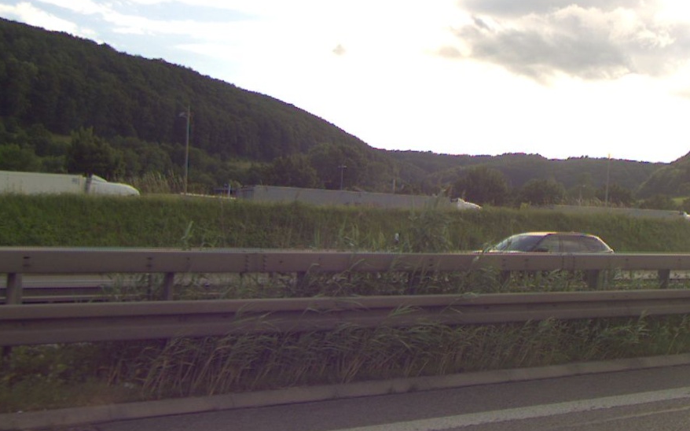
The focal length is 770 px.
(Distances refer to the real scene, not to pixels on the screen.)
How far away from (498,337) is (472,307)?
0.54m

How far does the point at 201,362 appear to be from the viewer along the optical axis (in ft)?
23.1

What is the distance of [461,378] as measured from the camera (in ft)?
24.8

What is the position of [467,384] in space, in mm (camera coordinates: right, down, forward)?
(1168, 1539, 7278)

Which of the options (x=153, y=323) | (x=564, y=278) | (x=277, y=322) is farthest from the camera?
(x=564, y=278)

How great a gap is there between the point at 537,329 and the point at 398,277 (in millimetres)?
1650

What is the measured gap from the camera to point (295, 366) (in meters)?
7.01

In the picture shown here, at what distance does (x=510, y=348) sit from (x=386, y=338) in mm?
1749

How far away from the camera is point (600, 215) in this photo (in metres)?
40.9

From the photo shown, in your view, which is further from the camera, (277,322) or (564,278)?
(564,278)

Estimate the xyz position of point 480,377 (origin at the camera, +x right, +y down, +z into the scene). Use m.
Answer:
(1.35, 1.54, 7.63)

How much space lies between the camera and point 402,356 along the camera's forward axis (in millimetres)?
7694

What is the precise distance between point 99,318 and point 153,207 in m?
22.8

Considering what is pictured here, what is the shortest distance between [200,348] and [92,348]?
0.92 metres

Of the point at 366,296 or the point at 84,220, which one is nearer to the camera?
the point at 366,296

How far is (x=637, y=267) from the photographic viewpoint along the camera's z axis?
10.3 metres

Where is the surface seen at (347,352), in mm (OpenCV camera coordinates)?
(29, 1249, 7289)

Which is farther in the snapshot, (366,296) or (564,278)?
(564,278)

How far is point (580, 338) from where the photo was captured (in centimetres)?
899

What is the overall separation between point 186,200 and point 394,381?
23.4 m

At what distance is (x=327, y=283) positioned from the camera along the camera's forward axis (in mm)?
7655

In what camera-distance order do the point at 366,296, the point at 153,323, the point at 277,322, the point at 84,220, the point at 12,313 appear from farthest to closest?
the point at 84,220 > the point at 366,296 > the point at 277,322 > the point at 153,323 > the point at 12,313

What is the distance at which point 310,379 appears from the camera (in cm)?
694
